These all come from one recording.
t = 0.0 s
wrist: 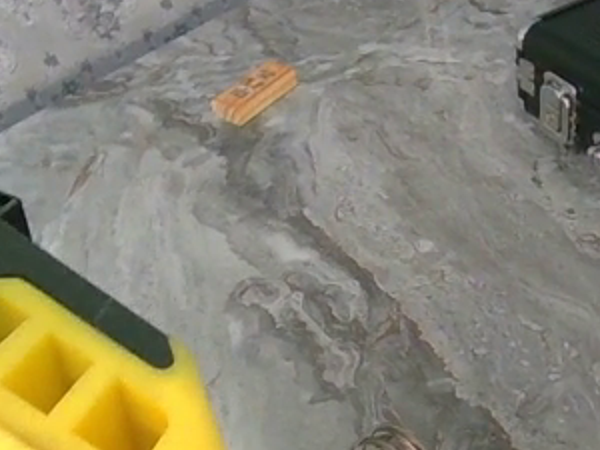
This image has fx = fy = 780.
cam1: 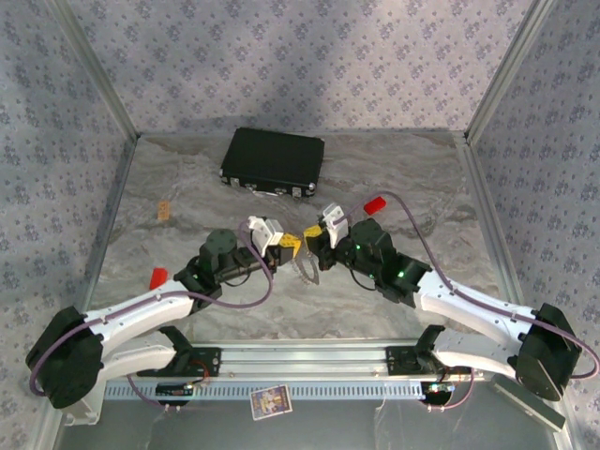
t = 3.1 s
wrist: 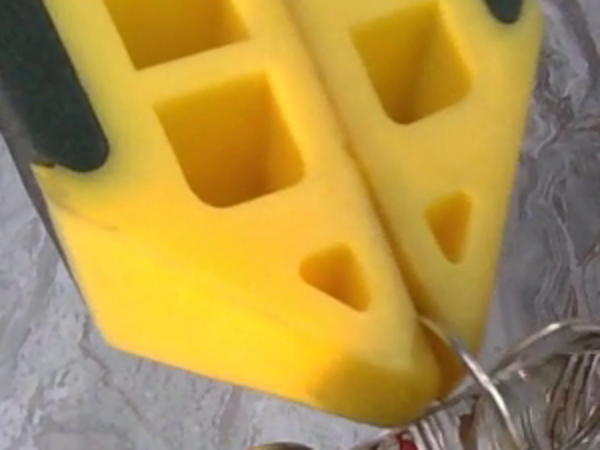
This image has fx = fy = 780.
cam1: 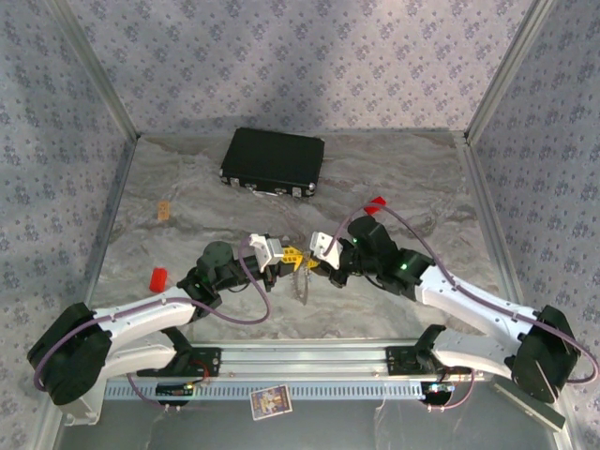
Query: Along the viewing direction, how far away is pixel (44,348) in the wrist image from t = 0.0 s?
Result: About 11.3 cm
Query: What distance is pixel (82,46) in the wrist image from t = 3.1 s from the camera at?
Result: About 6.5 cm
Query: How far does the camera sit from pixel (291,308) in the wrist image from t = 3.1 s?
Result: About 6.6 cm
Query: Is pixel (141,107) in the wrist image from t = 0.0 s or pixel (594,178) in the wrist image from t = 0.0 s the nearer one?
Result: Pixel (594,178) in the wrist image from t = 0.0 s
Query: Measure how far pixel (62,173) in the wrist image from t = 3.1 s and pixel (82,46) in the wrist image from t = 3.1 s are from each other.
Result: About 1.0 cm
